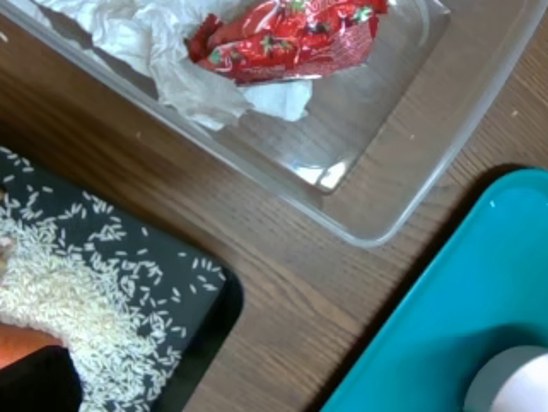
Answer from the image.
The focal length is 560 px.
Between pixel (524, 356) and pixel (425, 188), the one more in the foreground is pixel (425, 188).
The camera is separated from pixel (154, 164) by 0.37 m.
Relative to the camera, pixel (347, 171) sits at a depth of 0.38 m.
